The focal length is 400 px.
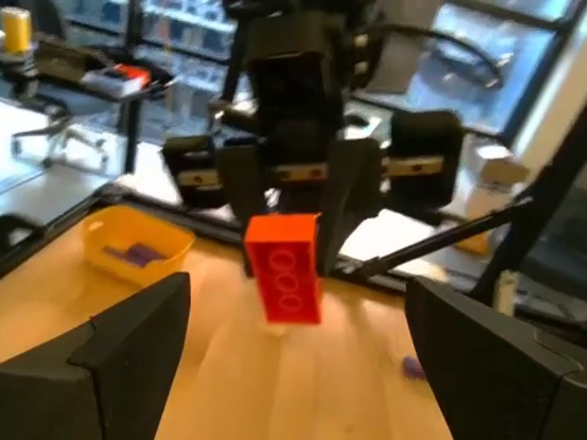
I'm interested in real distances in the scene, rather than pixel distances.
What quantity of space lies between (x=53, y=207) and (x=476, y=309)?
2686 mm

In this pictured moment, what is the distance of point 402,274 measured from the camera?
2.563ft

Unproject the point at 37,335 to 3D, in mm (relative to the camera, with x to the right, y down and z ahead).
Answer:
(-298, 134, 432)

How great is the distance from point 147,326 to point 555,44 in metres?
3.79

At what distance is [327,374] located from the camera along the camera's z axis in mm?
519

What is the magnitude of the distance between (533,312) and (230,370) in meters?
0.61

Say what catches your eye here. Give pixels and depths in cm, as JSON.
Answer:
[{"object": "block", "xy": [284, 268], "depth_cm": 20.5}]

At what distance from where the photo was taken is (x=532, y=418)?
0.06 metres

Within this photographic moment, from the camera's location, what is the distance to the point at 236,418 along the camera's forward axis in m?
0.42

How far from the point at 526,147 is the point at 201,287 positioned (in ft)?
9.85

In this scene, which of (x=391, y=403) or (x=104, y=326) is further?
(x=391, y=403)

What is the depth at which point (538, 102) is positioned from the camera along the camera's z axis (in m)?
3.06

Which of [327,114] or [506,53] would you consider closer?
[327,114]

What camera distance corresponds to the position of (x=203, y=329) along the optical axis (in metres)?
0.52

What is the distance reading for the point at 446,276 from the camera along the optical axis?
83.3 centimetres

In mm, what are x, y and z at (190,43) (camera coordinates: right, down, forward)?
(-857, -1458, 3200)

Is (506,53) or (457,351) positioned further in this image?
(506,53)

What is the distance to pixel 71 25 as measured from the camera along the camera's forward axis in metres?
3.15
